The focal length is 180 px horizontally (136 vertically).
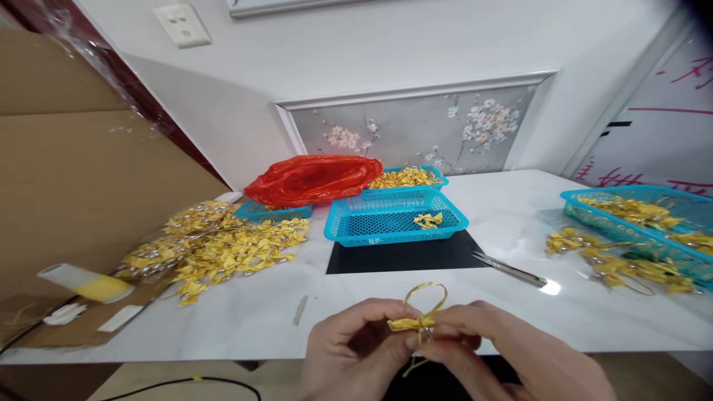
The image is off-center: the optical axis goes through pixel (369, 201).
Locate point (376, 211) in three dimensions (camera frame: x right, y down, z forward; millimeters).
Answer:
(19, 37, 497)

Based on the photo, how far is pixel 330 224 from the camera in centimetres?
37.7

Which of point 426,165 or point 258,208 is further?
point 426,165

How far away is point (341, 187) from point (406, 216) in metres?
0.20

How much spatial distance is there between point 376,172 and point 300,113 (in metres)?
0.34

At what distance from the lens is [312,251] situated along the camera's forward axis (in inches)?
15.14

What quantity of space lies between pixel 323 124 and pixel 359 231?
0.45 m

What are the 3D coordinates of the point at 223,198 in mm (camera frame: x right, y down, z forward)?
(-536, -15, 651)

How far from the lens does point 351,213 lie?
0.50 meters

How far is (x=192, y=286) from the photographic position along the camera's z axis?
31.7 centimetres

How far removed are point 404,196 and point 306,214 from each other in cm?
28.5

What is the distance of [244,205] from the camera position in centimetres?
50.8

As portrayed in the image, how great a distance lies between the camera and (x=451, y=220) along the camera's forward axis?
382mm

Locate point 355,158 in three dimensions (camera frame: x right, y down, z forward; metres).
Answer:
(-0.039, -0.160, 0.497)

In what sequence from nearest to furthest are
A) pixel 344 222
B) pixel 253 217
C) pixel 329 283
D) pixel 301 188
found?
pixel 329 283, pixel 344 222, pixel 253 217, pixel 301 188

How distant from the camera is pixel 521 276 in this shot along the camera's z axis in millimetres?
277

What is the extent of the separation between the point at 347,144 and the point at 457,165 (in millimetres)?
416

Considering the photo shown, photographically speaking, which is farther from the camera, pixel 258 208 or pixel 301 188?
pixel 301 188

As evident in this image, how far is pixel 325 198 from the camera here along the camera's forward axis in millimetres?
453

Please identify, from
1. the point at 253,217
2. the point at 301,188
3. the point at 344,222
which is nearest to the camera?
the point at 344,222

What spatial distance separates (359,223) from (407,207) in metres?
0.15

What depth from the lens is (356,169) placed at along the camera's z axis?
0.54 metres

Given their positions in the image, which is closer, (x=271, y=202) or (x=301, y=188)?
(x=271, y=202)
